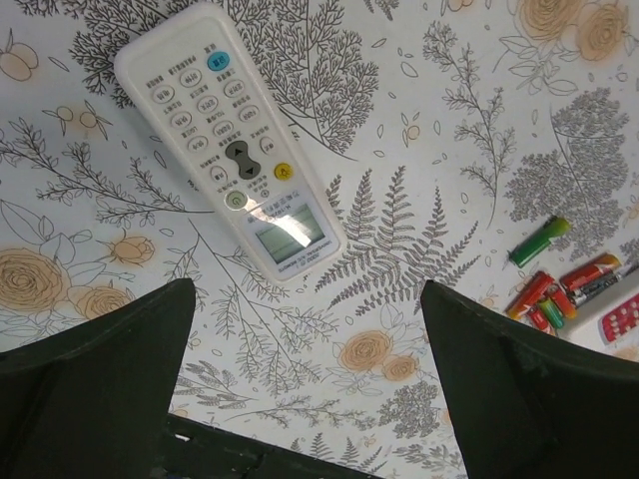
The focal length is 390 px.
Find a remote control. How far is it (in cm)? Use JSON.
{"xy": [190, 74], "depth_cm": 14.9}
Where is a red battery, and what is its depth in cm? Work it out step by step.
Location: (606, 263)
Opposite edges: (564, 286), (616, 258)
Size in pixels = sqrt((616 - 564)**2 + (286 - 258)**2) = 59 px
Actual size ~ 4.4 cm
Depth = focal length * actual size / size in pixels = 390 * 4.4 / 59 = 29.1 cm
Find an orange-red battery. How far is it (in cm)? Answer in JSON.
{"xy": [537, 286], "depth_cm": 28.8}
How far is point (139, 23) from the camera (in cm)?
15.7
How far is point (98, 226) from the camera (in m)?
0.194
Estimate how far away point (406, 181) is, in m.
0.224
